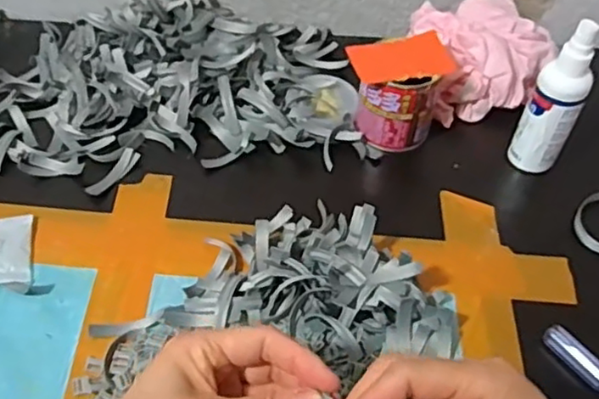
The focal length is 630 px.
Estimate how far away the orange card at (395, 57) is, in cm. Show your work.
Edge pixels: (353, 69), (449, 51)
Physical size ≈ 8.0 cm
Size in pixels = √((449 − 353)² + (69 − 51)²) = 98 px
Depth = focal length × physical size ÷ size in pixels = 630 × 8.0 ÷ 98 = 51.4 cm
